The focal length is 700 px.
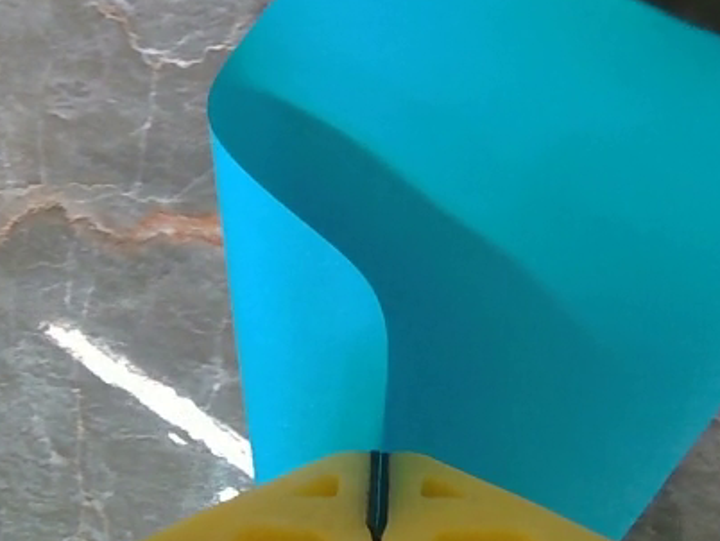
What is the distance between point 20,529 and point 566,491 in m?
0.098

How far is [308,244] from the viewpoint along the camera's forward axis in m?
0.116

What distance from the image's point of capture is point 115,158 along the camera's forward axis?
0.125 m

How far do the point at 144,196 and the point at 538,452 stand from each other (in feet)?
0.261

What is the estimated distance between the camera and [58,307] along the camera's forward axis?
129 millimetres

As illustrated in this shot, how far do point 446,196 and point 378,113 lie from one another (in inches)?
0.69

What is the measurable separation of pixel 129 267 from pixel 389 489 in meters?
0.068

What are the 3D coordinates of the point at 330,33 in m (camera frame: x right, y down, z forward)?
(-0.005, -0.039, 0.114)

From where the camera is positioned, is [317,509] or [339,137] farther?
[339,137]

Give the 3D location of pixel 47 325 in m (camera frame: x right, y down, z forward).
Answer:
(-0.057, 0.010, 0.129)

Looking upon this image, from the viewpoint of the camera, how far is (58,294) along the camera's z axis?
129mm

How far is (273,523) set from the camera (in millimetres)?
73

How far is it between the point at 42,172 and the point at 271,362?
5.5 centimetres

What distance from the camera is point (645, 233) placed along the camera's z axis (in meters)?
0.106

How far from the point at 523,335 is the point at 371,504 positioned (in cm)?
4.5

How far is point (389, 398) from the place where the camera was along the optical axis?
0.117 m

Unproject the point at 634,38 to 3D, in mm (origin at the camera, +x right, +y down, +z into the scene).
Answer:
(42, -36, 104)

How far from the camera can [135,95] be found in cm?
12.3

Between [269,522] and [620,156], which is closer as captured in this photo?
[269,522]

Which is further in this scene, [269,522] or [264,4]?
[264,4]

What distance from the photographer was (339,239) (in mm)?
116
